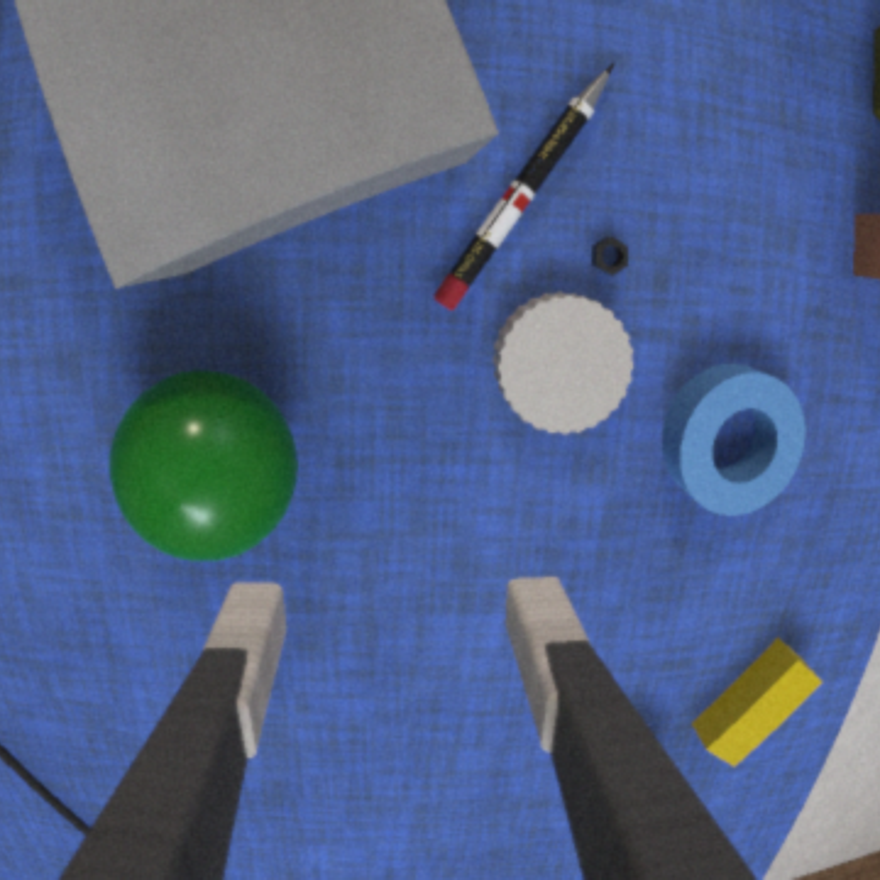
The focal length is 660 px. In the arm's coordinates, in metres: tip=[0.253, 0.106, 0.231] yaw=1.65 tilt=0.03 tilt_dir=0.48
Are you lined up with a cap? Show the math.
Cap: at (563, 363)
Spot straight below the gripper: (387, 392)
Gap right in the image ≈ 0.064 m
Gap up in the image ≈ 0.014 m
Image right, in the arm's axes = (cos(yaw), sin(yaw)) = (cos(1.65), sin(1.65)) = (-0.079, 0.997)
Image up, in the arm's axes = (-sin(yaw), cos(yaw)) = (-0.997, -0.079)
Move = gap right × image right + gap up × image up = 0.064 × (-0.079, 0.997) + 0.014 × (-0.997, -0.079) = (-0.019, 0.063) m
New position = tip + move = (0.253, 0.106) + (-0.019, 0.063) = (0.234, 0.169) m
Distance to move = √((-0.019)² + 0.063²) = 0.066 m
Lined up (within 0.02 m)? 0.066 ≥ 0.02, so no
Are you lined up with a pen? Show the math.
Pen: at (519, 194)
Spot straight below the gripper: (387, 392)
Gap right in the image ≈ 0.048 m
Gap up in the image ≈ 0.074 m
Image right, in the arm's axes = (cos(yaw), sin(yaw)) = (cos(1.65), sin(1.65)) = (-0.079, 0.997)
Image up, in the arm's axes = (-sin(yaw), cos(yaw)) = (-0.997, -0.079)
Move = gap right × image right + gap up × image up = 0.048 × (-0.079, 0.997) + 0.074 × (-0.997, -0.079) = (-0.078, 0.042) m
New position = tip + move = (0.253, 0.106) + (-0.078, 0.042) = (0.175, 0.148) m
Distance to move = √((-0.078)² + 0.042²) = 0.089 m
Lined up (within 0.02 m)? 0.089 ≥ 0.02, so no
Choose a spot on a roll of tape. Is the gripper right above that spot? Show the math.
Roll of tape: at (756, 463)
Spot straight below the gripper: (387, 392)
Gap right in the image ≈ 0.156 m
Gap up in the image ≈ -0.029 m
Image right, in the arm's axes = (cos(yaw), sin(yaw)) = (cos(1.65), sin(1.65)) = (-0.079, 0.997)
Image up, in the arm's axes = (-sin(yaw), cos(yaw)) = (-0.997, -0.079)
Move = gap right × image right + gap up × image up = 0.156 × (-0.079, 0.997) + (-0.029) × (-0.997, -0.079) = (0.017, 0.158) m
New position = tip + move = (0.253, 0.106) + (0.017, 0.158) = (0.270, 0.264) m
Distance to move = √(0.017² + 0.158²) = 0.159 m
Lined up (within 0.02 m)? 0.159 ≥ 0.02, so no
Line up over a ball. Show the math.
Ball: at (204, 465)
Spot straight below the gripper: (387, 392)
Gap right in the image ≈ -0.056 m
Gap up in the image ≈ -0.006 m
Image right, in the arm's axes = (cos(yaw), sin(yaw)) = (cos(1.65), sin(1.65)) = (-0.079, 0.997)
Image up, in the arm's axes = (-sin(yaw), cos(yaw)) = (-0.997, -0.079)
Move = gap right × image right + gap up × image up = -0.056 × (-0.079, 0.997) + (-0.006) × (-0.997, -0.079) = (0.010, -0.055) m
New position = tip + move = (0.253, 0.106) + (0.010, -0.055) = (0.263, 0.051) m
Distance to move = √(0.010² + (-0.055)²) = 0.056 m
Lined up to begin with (within 0.02 m)? 0.056 ≥ 0.02, so no
